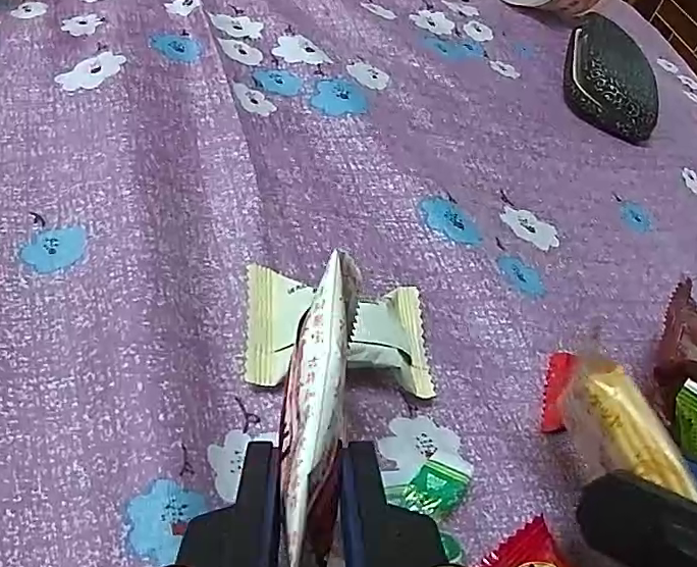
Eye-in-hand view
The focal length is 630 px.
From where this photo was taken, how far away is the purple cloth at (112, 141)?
The purple cloth at (112, 141) has a depth from the camera of 19.7 centimetres.
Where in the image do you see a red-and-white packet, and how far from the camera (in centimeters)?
(316, 385), 11.3 centimetres
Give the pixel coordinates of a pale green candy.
(377, 334)
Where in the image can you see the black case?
(611, 90)
